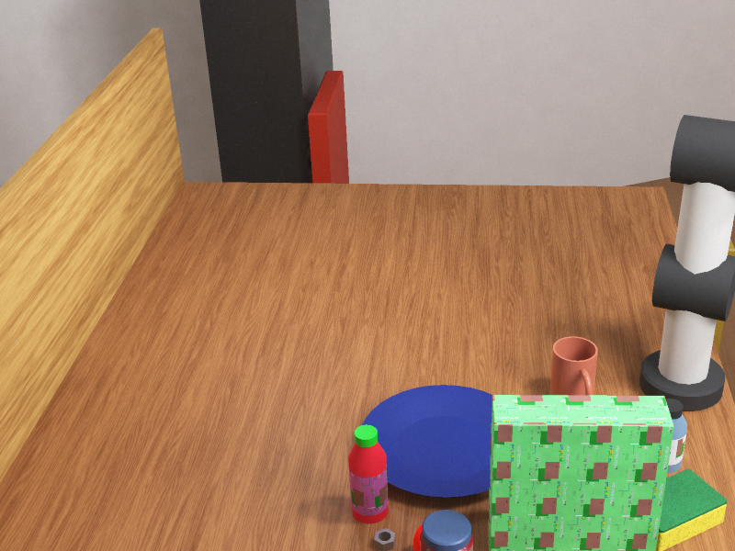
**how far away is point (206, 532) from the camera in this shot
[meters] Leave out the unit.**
1.37

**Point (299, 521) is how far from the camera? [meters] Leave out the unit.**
1.38

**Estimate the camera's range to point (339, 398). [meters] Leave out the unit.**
1.61

